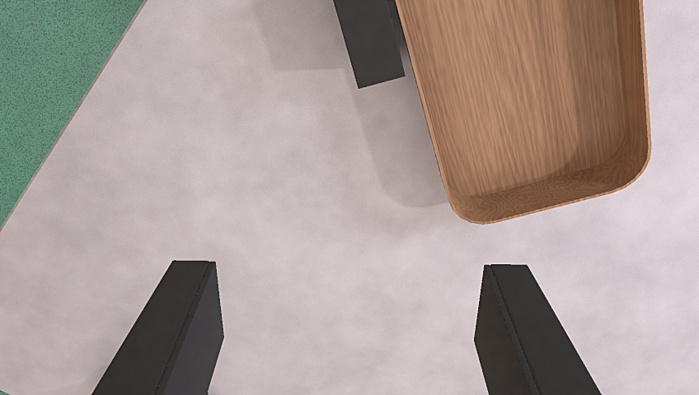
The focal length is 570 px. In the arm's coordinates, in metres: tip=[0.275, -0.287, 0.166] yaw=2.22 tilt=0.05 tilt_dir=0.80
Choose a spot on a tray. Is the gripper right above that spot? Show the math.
Tray: pixel (530, 99)
Going straight down, the gripper lands at: (349, 34)
Offset right in the image ≈ 0.123 m
Offset up in the image ≈ -0.052 m
Image right, in the arm's axes = (cos(yaw), sin(yaw)) = (cos(2.22), sin(2.22)) = (-0.605, 0.797)
Image up, in the arm's axes = (-sin(yaw), cos(yaw)) = (-0.797, -0.605)
Move = offset right * image right + offset up * image up = 0.123 * (-0.605, 0.797) + (-0.052) * (-0.797, -0.605) = (-0.033, 0.129) m
New position = tip + move = (0.275, -0.287) + (-0.033, 0.129) = (0.242, -0.158) m
Distance to move = sqrt((-0.033)^2 + 0.129^2) = 0.133 m
Lined up (within 0.02 m)? 0.133 >= 0.02, so no
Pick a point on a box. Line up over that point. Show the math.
Box: pixel (370, 40)
Going straight down, the gripper lands at: (349, 34)
Offset right in the image ≈ 0.012 m
Offset up in the image ≈ -0.003 m
Image right, in the arm's axes = (cos(yaw), sin(yaw)) = (cos(2.22), sin(2.22)) = (-0.605, 0.797)
Image up, in the arm's axes = (-sin(yaw), cos(yaw)) = (-0.797, -0.605)
Move = offset right * image right + offset up * image up = 0.012 * (-0.605, 0.797) + (-0.003) * (-0.797, -0.605) = (-0.005, 0.011) m
New position = tip + move = (0.275, -0.287) + (-0.005, 0.011) = (0.270, -0.276) m
Distance to move = sqrt((-0.005)^2 + 0.011^2) = 0.012 m
Lined up already (within 0.02 m)? 0.012 < 0.02, so yes
